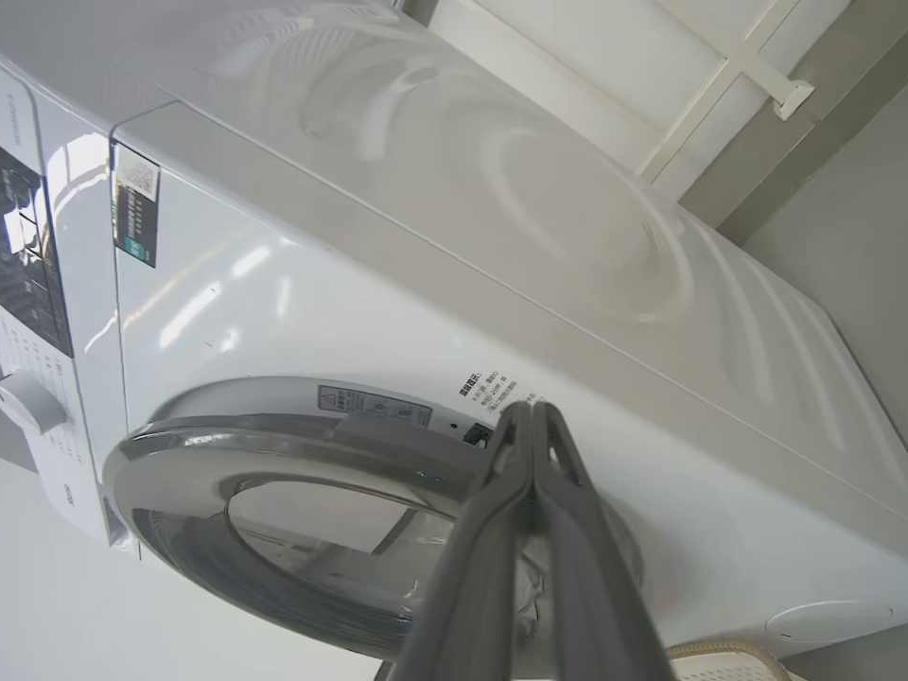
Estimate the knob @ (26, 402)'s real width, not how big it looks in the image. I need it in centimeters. Approximately 5.1 cm.
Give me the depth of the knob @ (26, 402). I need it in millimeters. Approximately 335 mm.
